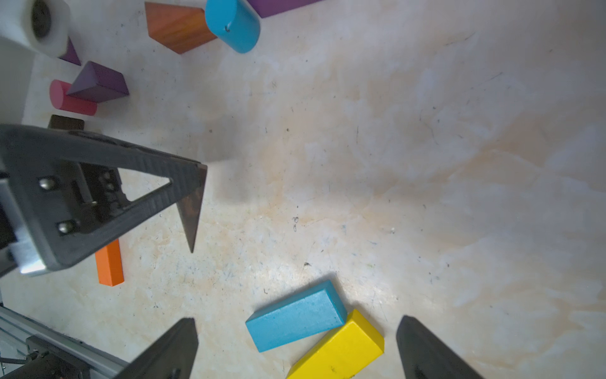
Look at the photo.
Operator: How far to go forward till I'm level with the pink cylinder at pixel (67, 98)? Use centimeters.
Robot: 19.5
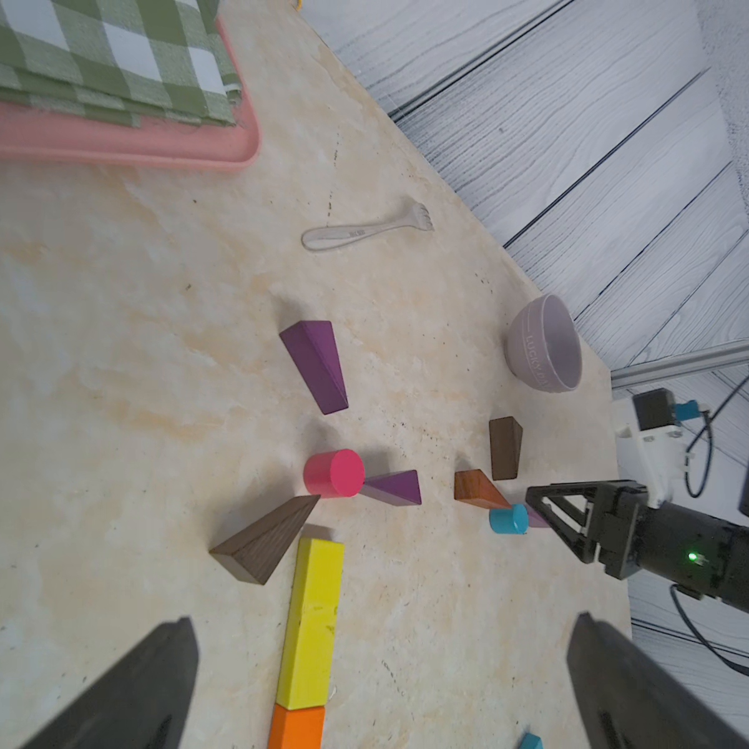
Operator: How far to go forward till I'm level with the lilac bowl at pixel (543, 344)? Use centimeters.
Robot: 38.3
